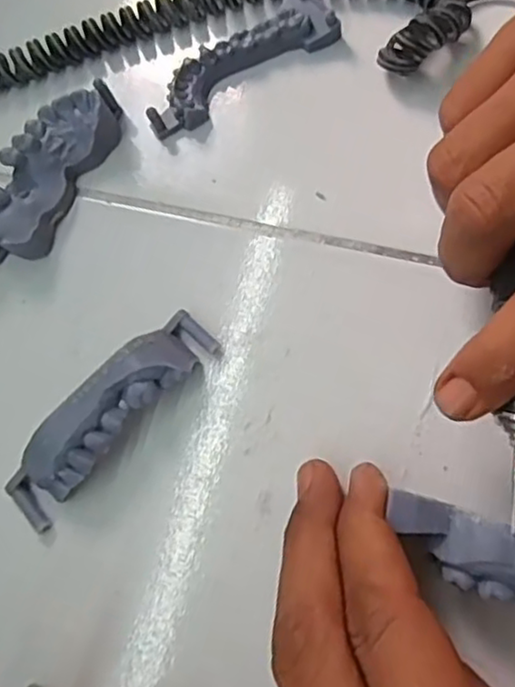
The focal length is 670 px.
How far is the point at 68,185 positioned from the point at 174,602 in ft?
0.505

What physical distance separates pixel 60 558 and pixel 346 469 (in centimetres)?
9.8

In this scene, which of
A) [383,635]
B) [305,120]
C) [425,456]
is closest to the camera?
[383,635]

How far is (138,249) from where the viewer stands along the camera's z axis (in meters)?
0.269

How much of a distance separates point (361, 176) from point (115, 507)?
146 mm

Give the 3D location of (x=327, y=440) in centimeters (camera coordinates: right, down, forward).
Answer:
(2.5, 3.1, 24.1)

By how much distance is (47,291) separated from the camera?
0.271 meters

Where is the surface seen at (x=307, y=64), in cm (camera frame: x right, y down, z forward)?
(2.1, -11.9, 27.1)

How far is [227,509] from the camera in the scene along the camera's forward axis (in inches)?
9.57

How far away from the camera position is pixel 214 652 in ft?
0.770

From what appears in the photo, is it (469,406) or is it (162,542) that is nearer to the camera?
(469,406)

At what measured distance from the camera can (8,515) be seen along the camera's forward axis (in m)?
0.255

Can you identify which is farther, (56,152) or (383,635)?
(56,152)

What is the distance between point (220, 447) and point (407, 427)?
0.065 meters

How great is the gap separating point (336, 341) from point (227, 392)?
4.2 centimetres

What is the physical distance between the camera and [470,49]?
0.259m

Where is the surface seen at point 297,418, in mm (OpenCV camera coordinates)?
(15, 24, 244)

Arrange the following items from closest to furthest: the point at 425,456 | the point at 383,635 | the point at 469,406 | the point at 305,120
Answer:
the point at 383,635 < the point at 469,406 < the point at 425,456 < the point at 305,120

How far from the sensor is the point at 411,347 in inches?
9.50

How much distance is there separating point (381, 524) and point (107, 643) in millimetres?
99

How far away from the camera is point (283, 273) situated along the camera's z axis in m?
0.254

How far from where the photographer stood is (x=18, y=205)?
25.9cm
